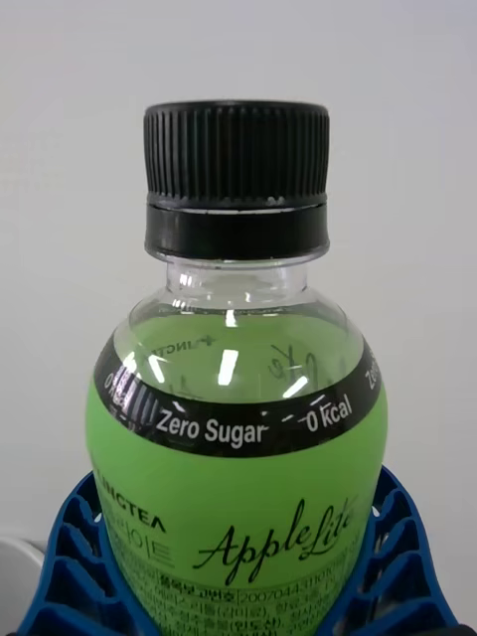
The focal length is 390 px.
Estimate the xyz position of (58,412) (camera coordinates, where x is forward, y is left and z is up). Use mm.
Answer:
(261, 120, -63)

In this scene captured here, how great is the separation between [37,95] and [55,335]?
5.60 inches

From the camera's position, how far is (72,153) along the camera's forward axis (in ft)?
0.75

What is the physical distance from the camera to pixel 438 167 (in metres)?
0.23

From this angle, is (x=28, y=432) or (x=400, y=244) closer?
(x=400, y=244)

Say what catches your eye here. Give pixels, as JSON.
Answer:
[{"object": "green-labelled bottle", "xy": [239, 437]}]

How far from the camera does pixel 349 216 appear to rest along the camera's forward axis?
232 mm

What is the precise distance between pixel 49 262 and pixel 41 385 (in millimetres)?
82

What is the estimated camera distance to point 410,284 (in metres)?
0.24

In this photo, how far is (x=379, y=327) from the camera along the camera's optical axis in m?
0.24

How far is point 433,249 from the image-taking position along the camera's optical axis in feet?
0.77

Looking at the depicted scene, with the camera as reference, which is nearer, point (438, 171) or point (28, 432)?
point (438, 171)

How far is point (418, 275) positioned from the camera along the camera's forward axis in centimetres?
23.6

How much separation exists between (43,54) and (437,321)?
280 millimetres

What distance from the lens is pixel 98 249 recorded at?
239mm

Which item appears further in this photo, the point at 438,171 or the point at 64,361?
the point at 64,361

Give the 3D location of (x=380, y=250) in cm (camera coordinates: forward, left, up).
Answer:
(23.5, -8.6, 4.1)

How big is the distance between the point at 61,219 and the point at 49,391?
0.11 metres
